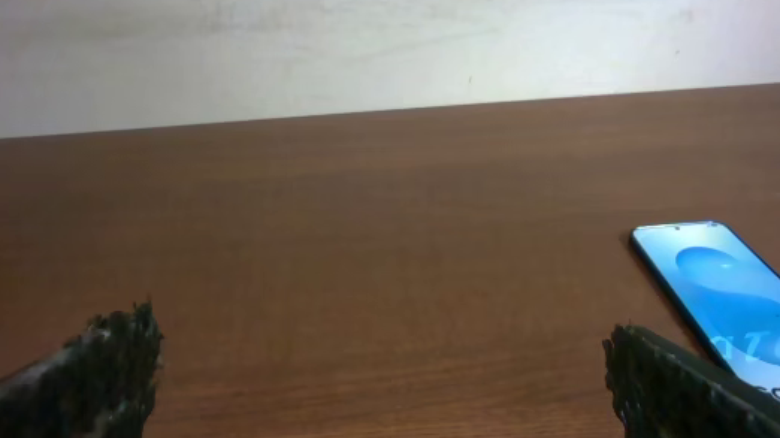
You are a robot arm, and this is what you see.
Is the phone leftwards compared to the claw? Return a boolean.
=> False
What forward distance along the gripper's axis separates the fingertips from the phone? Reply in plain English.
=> Depth-wise, along the approach, the phone lies in front of the fingers by 14.4 centimeters.
